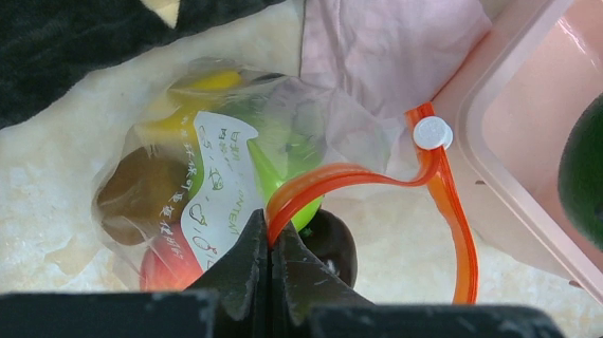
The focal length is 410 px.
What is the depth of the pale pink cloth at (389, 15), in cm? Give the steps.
True span: about 15.4 cm
Endpoints: (306, 14), (486, 17)
Span in pixels = sqrt((486 - 306)^2 + (17 - 14)^2) = 180 px
Distance = focal length * true span / span in pixels = 410 * 15.4 / 180 = 35.1 cm
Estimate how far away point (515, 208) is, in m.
0.274
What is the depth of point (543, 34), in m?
0.278
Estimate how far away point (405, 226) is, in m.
0.411
